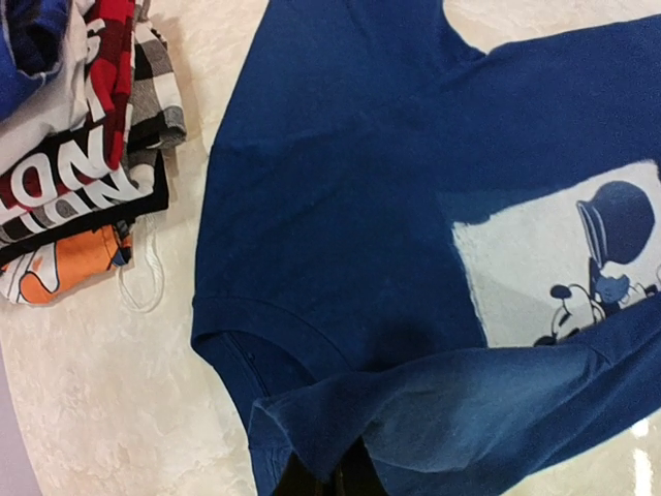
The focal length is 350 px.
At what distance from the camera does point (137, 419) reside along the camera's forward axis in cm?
22.7

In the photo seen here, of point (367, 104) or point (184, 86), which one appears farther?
point (184, 86)

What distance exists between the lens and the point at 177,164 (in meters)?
0.255

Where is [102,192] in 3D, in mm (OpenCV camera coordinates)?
(-138, -30, 184)

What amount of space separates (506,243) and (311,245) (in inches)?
4.89

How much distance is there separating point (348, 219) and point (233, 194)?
8.1 centimetres

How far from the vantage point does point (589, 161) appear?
0.649 feet

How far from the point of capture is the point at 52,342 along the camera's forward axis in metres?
0.254

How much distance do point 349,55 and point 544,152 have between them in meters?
0.159

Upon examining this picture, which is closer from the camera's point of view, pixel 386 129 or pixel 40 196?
pixel 40 196

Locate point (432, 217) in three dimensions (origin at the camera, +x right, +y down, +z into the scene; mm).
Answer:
(65, -15, 212)

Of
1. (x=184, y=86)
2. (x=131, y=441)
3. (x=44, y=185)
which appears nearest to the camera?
(x=44, y=185)

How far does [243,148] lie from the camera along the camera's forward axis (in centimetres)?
24.1

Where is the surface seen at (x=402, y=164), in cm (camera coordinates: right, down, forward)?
(4.8, -5.0, 22.0)

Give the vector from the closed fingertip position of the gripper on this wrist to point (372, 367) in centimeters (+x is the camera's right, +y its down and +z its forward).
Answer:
(2.6, 2.2, 10.9)

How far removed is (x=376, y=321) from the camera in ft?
0.677

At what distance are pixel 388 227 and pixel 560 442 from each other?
183 mm

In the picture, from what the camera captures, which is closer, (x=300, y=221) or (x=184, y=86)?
(x=300, y=221)

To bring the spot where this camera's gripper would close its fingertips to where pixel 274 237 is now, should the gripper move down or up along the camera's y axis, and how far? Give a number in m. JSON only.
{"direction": "up", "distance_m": 0.056}

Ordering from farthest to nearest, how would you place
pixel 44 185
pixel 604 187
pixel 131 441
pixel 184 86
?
pixel 184 86 > pixel 131 441 > pixel 604 187 > pixel 44 185

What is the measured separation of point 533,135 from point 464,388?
0.172 meters

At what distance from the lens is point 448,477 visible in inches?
6.81

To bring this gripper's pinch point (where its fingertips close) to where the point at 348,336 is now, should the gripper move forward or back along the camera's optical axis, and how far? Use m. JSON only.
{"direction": "forward", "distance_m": 0.115}

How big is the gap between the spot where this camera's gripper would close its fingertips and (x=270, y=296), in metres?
0.134

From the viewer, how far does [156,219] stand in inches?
9.84

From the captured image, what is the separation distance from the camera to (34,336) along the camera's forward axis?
26.0 centimetres

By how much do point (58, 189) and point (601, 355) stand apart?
341 mm
